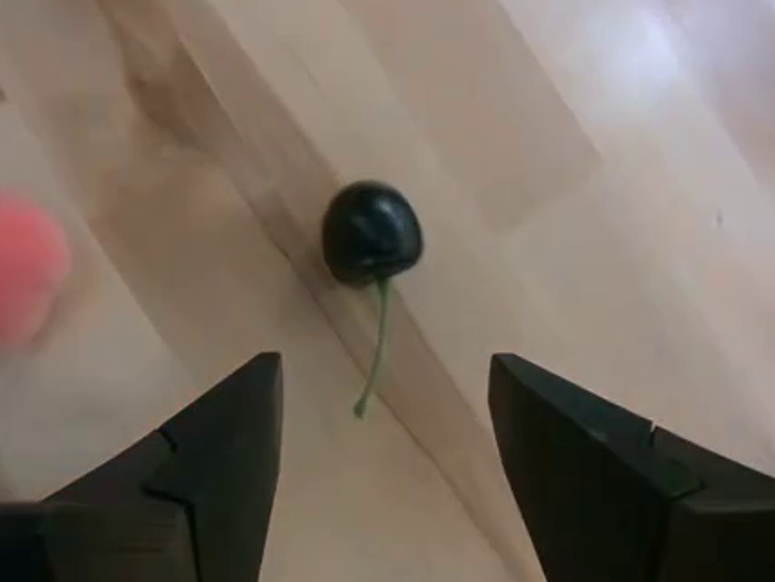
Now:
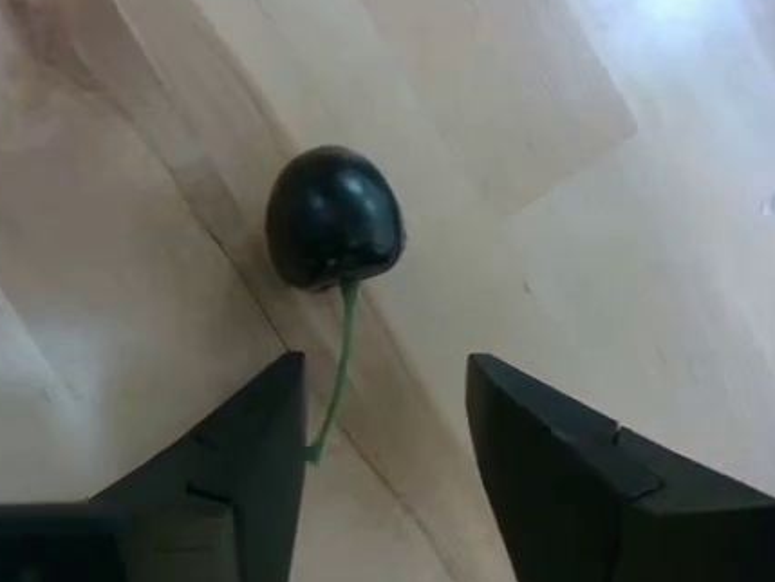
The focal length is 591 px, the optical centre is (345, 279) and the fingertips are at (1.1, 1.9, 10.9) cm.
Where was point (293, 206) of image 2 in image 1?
[341, 223]
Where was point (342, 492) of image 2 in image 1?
[376, 447]
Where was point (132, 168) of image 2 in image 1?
[221, 200]
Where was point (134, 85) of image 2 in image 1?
[221, 139]
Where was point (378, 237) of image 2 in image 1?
[404, 245]
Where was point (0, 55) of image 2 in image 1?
[127, 120]
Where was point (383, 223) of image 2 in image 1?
[408, 234]
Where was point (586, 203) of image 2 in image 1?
[566, 221]
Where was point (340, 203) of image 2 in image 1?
[376, 220]
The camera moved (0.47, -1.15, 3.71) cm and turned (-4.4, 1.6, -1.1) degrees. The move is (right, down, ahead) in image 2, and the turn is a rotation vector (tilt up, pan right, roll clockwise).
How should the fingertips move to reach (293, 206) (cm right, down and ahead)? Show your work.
In image 1: (341, 223)
Lens distortion: small
Without the rotation = (341, 223) rotated by (4.4, -1.6, 1.1) degrees = (326, 177)
Disparity in x = 326 - 293 = 33 px
Pixels from centre = 326 - 345 = -19 px
Depth = (focal length · move right - pixels from centre · move ahead) / disparity = (591 · 0.47 - (-19) · 3.71) / 33 = (277.77 - (-70.49)) / 33 = 348.26 / 33 = 10.6 cm
Right of the camera = (x - centre x) · depth / focal length = (293 - 345) · 10.6 / 591 = -0.9 cm
Down from the camera = (y - centre y) · depth / focal length = (206 - 279) · 10.6 / 591 = -1.3 cm
Offset = (right, down, depth) - fingertips = (-0.9, -1.3, 10.6) - (1.1, 1.9, 10.9) = (-2.0, -3.2, -0.3) cm
If I closed now, would that point be between the fingertips? no
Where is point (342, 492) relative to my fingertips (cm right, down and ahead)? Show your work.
In image 1: (376, 447)
Lens distortion: small
Without the rotation = (376, 447) rotated by (4.4, -1.6, 1.1) degrees = (356, 399)
Disparity in y = 399 - 492 = -93 px
Pixels from centre = 399 - 279 = 120 px
Depth = (focal length · move down - pixels from centre · move ahead) / disparity = (591 · (-1.15) - 120 · 3.71) / (-93) = (-679.65 - 445.2) / (-93) = -1124.85 / (-93) = 12.1 cm
Right of the camera = (x - centre x) · depth / focal length = (342 - 345) · 12.1 / 591 = -0.1 cm
Down from the camera = (y - centre y) · depth / focal length = (492 - 279) · 12.1 / 591 = 4.4 cm
Offset = (right, down, depth) - fingertips = (-0.1, 4.4, 12.1) - (1.1, 1.9, 10.9) = (-1.2, 2.5, 1.2) cm
If I closed now, would that point be between the fingertips? no
